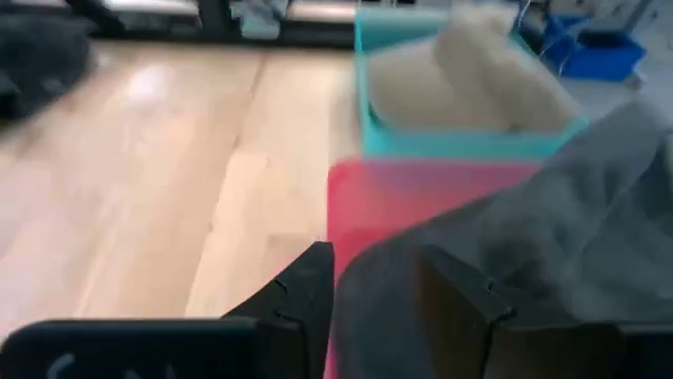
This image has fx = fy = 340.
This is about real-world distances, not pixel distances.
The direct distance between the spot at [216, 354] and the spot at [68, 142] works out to 15 inches.
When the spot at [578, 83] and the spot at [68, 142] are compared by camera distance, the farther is the spot at [578, 83].
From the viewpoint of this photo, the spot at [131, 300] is 9 inches away.
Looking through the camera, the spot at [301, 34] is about 18 inches away.
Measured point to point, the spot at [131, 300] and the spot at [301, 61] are 14 inches apart.
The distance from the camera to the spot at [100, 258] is 10 inches.
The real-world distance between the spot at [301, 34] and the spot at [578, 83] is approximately 86 inches.
